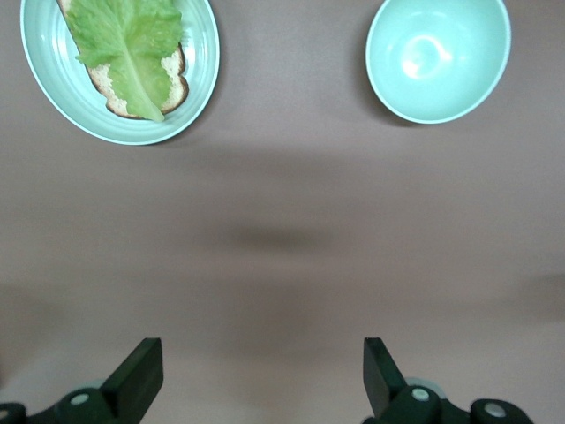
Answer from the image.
Question: How far in the gripper's pointing direction does the plate at (40, 79) lie beyond the fingertips?
Answer: Estimated 20 centimeters.

Question: Before grasping the plate at (40, 79), should you move the gripper right? Return a boolean.
Answer: False

Question: How much up or down, in end-effector terms, separates the jaws' aim from the plate at (40, 79)?
Answer: 19 centimeters up relative to the gripper axis.

